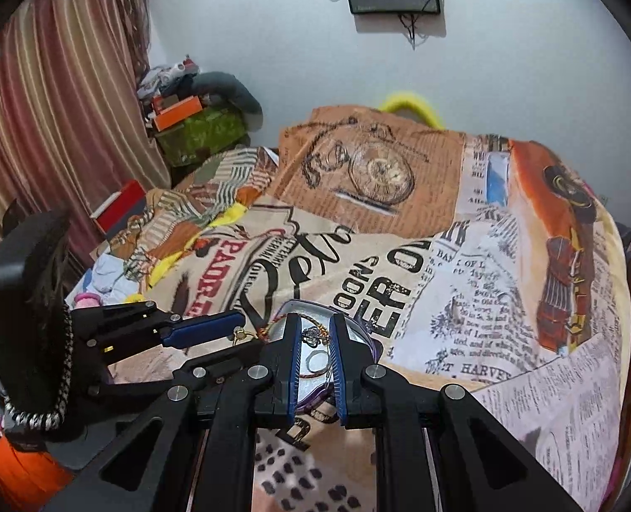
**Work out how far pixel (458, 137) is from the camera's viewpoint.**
21.5 inches

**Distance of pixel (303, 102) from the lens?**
50.4 inches

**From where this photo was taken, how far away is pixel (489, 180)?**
17.7 inches

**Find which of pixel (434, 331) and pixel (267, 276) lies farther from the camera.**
pixel (267, 276)

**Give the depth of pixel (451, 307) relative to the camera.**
9.0 inches

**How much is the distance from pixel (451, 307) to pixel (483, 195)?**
13.2 inches

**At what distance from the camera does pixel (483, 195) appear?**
16.9 inches

